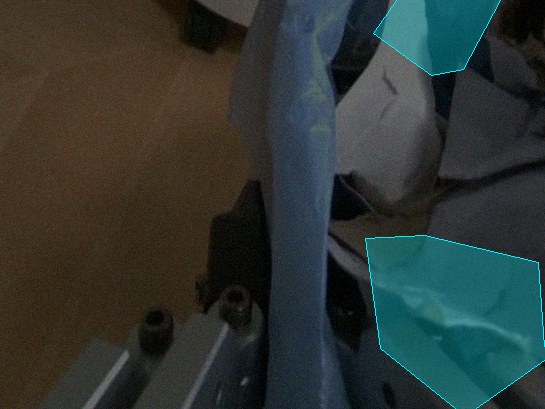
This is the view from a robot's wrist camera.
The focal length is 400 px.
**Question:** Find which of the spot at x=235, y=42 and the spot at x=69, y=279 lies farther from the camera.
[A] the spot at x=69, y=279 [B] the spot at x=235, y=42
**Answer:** [B] the spot at x=235, y=42

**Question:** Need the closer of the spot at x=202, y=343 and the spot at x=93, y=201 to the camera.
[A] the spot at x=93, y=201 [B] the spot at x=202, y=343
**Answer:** [B] the spot at x=202, y=343

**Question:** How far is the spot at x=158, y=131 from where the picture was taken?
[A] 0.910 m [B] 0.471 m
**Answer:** [B] 0.471 m

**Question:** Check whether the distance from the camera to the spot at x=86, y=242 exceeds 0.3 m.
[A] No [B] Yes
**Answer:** [B] Yes

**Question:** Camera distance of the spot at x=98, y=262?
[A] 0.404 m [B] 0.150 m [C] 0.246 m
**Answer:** [A] 0.404 m

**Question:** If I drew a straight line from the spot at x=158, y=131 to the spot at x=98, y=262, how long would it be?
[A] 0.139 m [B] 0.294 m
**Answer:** [A] 0.139 m

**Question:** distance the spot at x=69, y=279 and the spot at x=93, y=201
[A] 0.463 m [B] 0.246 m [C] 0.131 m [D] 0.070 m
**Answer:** [D] 0.070 m

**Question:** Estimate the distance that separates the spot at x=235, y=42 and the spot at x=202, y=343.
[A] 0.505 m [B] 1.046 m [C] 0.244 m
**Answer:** [A] 0.505 m

